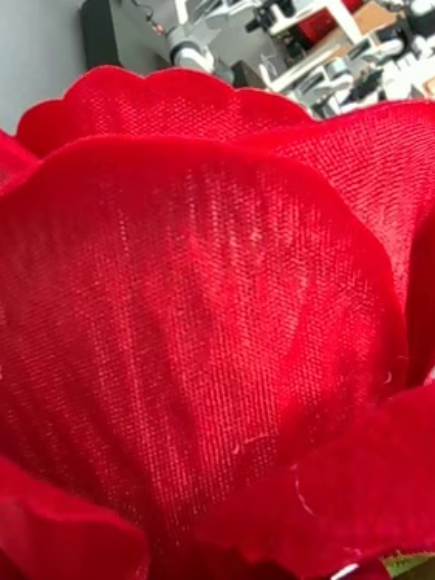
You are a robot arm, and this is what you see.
In terms of distance to the camera, between the spot at pixel (x=98, y=39) and the spot at pixel (x=3, y=28) the larger belongs to the spot at pixel (x=98, y=39).
In terms of distance to the camera, between the spot at pixel (x=324, y=107) and the spot at pixel (x=11, y=31) the larger belongs to the spot at pixel (x=324, y=107).
The segment joining the spot at pixel (x=324, y=107) and the spot at pixel (x=3, y=28) has a length of 2.55 meters.
